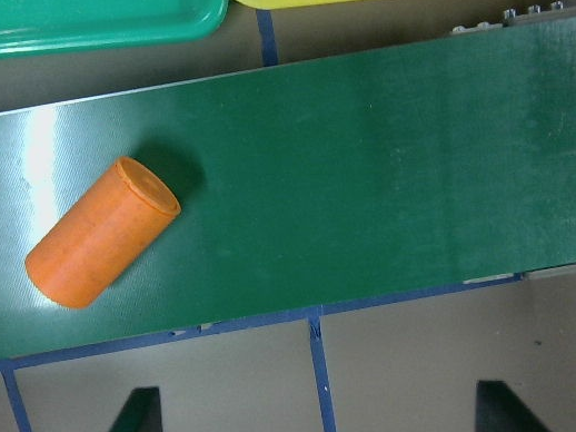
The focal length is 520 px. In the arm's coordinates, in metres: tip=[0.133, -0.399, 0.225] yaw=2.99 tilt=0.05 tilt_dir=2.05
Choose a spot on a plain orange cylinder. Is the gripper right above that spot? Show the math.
Plain orange cylinder: pixel (130, 206)
Going straight down, the gripper lands at: (289, 263)
Gap right in the picture ≈ -0.086 m
Gap up in the picture ≈ 0.042 m
Picture right, in the arm's axes = (cos(yaw), sin(yaw)) = (cos(2.99), sin(2.99)) = (-0.989, 0.151)
Picture up, in the arm's axes = (-sin(yaw), cos(yaw)) = (-0.151, -0.989)
Move = gap right × picture right + gap up × picture up = -0.086 × (-0.989, 0.151) + 0.042 × (-0.151, -0.989) = (0.079, -0.055) m
Goal = tip + move = (0.133, -0.399) + (0.079, -0.055) = (0.212, -0.454) m
Distance to move = √(0.079² + (-0.055)²) = 0.096 m
Lined up (within 0.02 m)? 0.096 ≥ 0.02, so no
